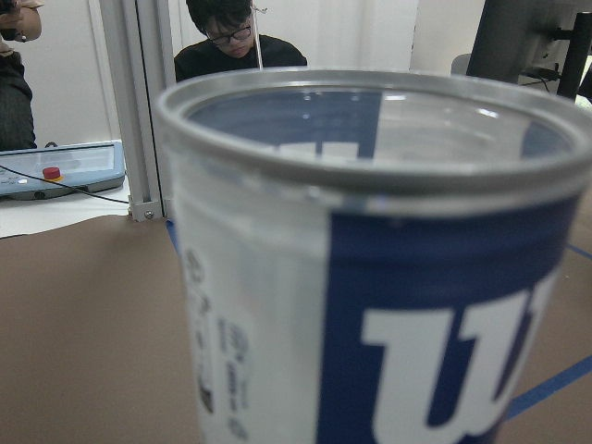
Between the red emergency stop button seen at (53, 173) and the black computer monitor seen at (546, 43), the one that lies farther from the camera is the black computer monitor.
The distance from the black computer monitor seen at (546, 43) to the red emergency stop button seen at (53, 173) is 105.7 centimeters.
